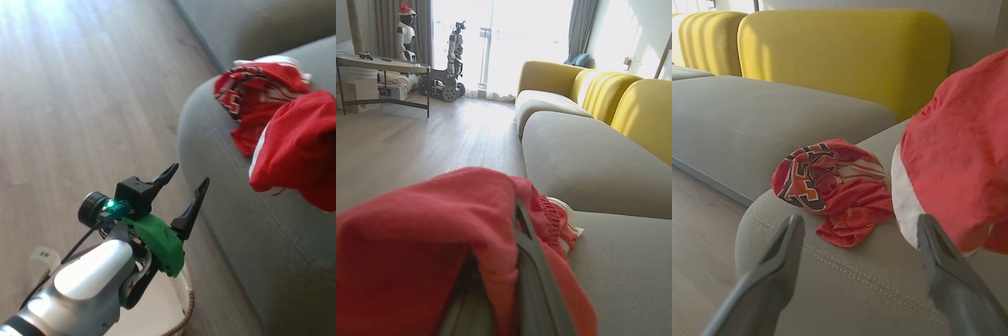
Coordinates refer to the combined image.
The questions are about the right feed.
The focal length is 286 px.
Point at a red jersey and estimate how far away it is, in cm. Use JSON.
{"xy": [832, 186], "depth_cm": 44.0}
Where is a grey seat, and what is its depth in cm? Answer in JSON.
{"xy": [858, 303], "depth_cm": 37.9}
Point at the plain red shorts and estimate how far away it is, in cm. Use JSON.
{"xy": [993, 151], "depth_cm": 16.9}
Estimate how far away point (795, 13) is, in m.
1.368
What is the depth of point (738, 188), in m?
0.974
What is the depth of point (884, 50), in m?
1.110
